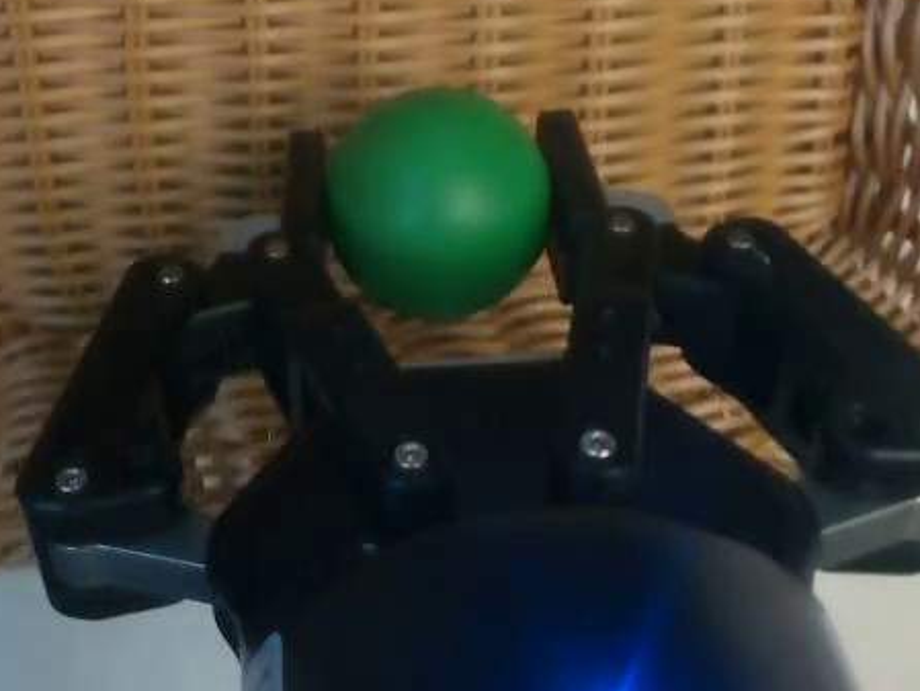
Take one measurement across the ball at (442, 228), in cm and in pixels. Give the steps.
True size ≈ 4.0 cm
Edge pixels: (430, 89), (451, 320)
Size in pixels = sqrt((451 - 430)^2 + (320 - 89)^2) = 232 px
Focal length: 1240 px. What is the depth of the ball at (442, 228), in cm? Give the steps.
Distance from the camera = focal length * true size / size in pixels = 1240 * 4.0 / 232 = 21.4 cm
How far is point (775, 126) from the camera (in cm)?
29.6
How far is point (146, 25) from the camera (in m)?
0.271
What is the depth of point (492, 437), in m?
0.146
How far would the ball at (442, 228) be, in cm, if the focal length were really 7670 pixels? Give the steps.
Distance from the camera = focal length * true size / size in pixels = 7670 * 4.0 / 232 = 132.2 cm
